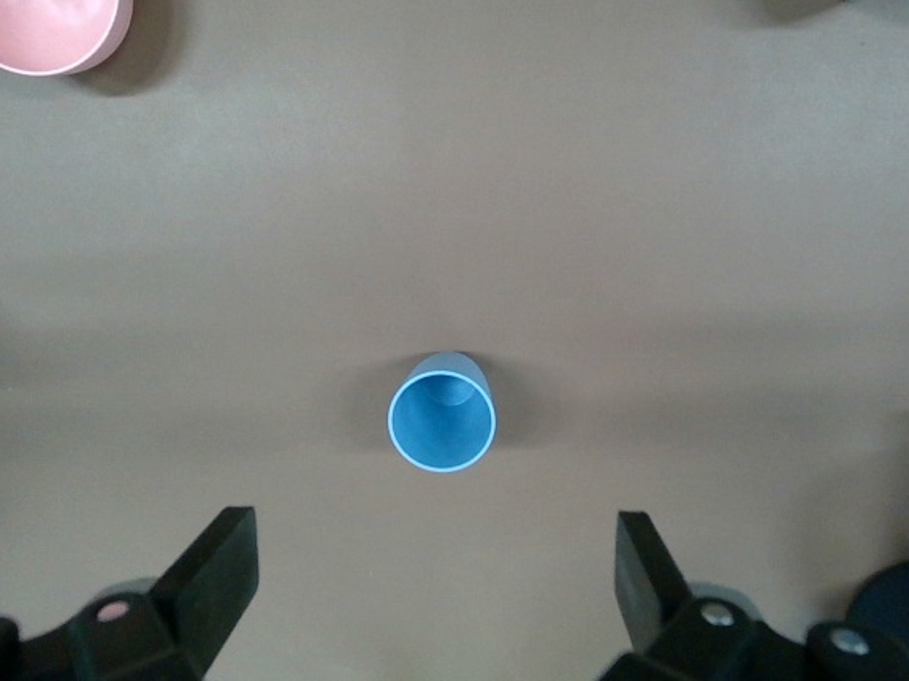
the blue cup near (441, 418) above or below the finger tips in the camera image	above
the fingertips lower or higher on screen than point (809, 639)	higher
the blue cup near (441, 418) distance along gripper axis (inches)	14.0
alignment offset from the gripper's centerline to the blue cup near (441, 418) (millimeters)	21 to the left and 81 down
